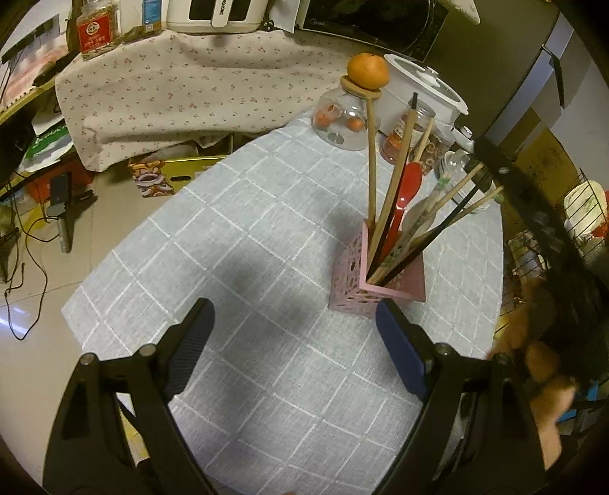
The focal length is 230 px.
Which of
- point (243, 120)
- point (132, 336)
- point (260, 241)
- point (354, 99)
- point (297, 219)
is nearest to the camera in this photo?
point (132, 336)

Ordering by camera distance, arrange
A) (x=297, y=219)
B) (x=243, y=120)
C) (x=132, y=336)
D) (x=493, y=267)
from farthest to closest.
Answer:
(x=243, y=120) → (x=493, y=267) → (x=297, y=219) → (x=132, y=336)

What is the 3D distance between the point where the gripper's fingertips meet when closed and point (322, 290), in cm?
16.8

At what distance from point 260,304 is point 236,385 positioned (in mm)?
101

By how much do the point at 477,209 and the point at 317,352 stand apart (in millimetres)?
480

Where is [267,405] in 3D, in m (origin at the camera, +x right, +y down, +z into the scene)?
(-0.030, 0.184, 0.212)

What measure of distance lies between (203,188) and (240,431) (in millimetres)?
325

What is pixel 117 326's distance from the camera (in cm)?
20.8

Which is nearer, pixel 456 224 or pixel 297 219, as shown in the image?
pixel 297 219

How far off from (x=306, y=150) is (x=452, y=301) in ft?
1.24

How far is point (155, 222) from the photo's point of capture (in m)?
0.28

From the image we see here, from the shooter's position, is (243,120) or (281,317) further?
(243,120)

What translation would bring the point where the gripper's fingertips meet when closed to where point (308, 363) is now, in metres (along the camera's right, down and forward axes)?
(0.017, 0.108, 0.115)

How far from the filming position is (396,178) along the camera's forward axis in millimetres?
178

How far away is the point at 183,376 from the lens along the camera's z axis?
72mm

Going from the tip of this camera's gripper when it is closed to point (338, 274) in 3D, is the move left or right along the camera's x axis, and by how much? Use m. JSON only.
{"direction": "right", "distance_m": 0.054}

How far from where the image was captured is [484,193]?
396mm

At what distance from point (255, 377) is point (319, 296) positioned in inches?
5.00

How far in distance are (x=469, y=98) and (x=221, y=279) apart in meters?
0.94

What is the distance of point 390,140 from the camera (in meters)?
0.42

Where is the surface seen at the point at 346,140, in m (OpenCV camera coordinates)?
(0.104, -0.197, 0.425)

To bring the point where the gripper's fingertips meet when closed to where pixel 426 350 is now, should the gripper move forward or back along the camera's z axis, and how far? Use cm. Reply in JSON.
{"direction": "back", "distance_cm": 6.0}

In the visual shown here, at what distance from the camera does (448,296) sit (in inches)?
12.98

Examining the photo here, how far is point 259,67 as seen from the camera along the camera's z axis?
17.88 inches

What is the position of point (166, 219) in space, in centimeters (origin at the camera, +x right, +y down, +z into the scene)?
(-17.5, -2.8, 28.7)

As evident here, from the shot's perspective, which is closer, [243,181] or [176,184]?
[243,181]

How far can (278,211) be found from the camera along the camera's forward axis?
33.1cm
